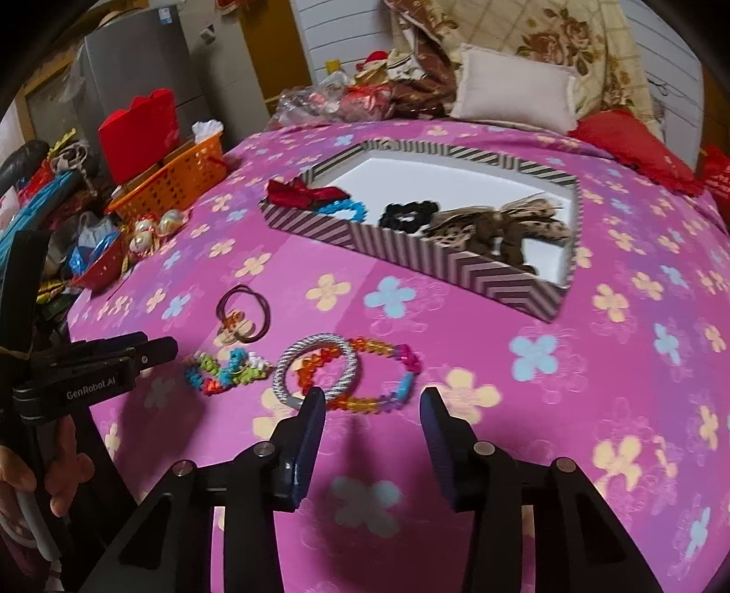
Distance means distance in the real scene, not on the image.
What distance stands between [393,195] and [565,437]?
1.004 feet

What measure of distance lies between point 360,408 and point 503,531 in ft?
0.394

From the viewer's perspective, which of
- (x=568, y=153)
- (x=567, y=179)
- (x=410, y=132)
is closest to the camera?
(x=567, y=179)

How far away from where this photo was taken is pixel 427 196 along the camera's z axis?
0.302 m

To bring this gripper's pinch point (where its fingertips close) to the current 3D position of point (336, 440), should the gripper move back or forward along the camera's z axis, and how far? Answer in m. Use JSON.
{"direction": "forward", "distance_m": 0.025}

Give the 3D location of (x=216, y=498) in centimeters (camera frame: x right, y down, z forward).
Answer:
(-4.5, 5.2, 6.3)

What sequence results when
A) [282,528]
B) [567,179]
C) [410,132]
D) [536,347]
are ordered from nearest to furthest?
[282,528]
[536,347]
[567,179]
[410,132]

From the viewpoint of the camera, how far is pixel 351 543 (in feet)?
0.376

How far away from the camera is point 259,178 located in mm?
478

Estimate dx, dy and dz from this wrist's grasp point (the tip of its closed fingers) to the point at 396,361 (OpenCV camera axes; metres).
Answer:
(0.017, -0.013, 0.051)

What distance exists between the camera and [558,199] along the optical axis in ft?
0.873

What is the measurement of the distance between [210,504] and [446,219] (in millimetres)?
251

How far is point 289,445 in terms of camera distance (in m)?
0.080

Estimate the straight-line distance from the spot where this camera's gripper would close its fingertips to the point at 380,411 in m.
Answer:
0.036

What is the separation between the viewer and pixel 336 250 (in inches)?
10.48

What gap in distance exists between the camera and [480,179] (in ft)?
1.027

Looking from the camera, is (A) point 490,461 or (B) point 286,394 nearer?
(A) point 490,461

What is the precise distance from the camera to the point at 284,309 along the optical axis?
0.229m

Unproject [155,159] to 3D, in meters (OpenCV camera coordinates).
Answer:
(-0.455, -0.353, 0.397)

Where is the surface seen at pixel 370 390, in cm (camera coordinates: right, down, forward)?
(0.2, 4.1, 17.1)

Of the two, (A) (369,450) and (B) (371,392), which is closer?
(A) (369,450)

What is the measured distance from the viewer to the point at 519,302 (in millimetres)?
178

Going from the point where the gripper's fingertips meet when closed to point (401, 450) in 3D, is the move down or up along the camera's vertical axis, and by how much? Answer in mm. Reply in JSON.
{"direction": "down", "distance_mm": 34}

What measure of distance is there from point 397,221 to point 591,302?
0.183 meters

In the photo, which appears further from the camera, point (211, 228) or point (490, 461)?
point (211, 228)

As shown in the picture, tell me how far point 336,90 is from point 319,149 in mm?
533

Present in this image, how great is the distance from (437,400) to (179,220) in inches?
20.54
